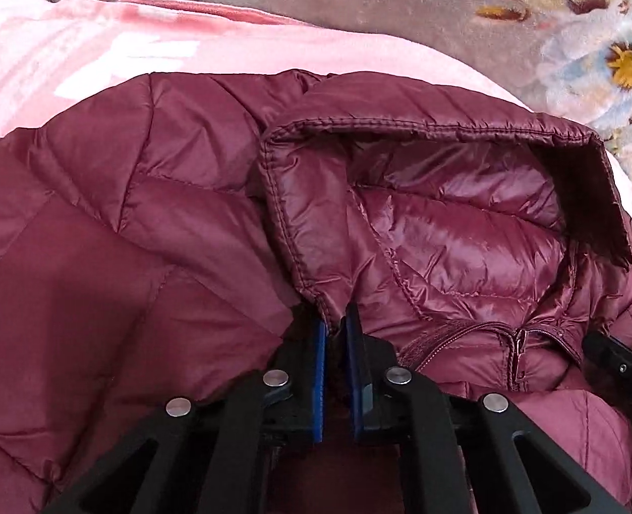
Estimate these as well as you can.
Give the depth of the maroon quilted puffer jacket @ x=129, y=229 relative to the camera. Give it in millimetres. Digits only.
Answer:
109
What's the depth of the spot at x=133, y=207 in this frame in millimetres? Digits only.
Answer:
110
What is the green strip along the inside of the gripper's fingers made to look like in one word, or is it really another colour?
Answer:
Blue
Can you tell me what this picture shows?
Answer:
A black gripper with two fingers is positioned at the collar of a shiny, padded garment laid out on patterned fabric.
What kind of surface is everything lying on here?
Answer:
It is spread over soft fabric, with a pink cloth and a greyish flower-patterned cloth showing at the top.
